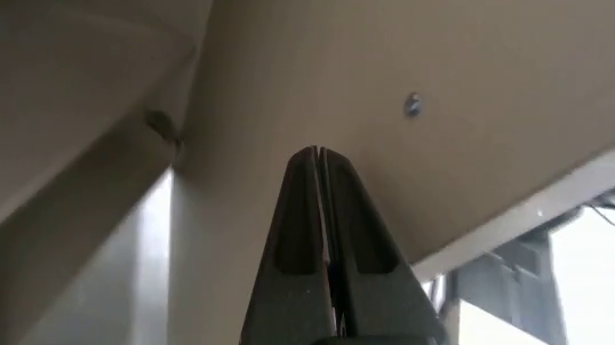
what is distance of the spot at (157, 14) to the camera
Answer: 483 millimetres.
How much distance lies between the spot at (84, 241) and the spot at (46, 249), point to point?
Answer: 50 millimetres.
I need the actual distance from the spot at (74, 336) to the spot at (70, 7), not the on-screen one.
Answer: 503 millimetres.
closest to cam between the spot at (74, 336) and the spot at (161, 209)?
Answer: The spot at (74, 336).
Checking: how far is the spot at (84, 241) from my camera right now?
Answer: 558 millimetres.
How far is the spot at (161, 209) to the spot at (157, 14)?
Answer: 421 millimetres.
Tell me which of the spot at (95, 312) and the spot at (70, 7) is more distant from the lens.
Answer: The spot at (95, 312).
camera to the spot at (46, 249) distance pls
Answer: 527 millimetres.
